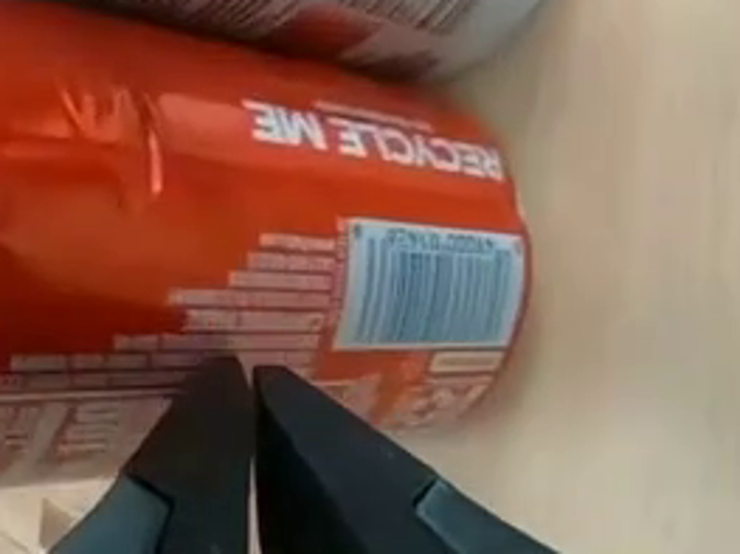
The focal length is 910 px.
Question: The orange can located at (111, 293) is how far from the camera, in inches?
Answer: Roughly 3.9 inches from the viewpoint.

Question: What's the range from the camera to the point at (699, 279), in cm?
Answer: Looks like 14.8 centimeters.

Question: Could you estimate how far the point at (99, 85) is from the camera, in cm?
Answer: Approximately 10.1 centimeters.

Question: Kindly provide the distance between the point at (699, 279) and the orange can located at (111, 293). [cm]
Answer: Roughly 9.1 centimeters in a straight line.

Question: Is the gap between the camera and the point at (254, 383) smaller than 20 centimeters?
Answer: yes

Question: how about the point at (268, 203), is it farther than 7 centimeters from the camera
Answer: yes

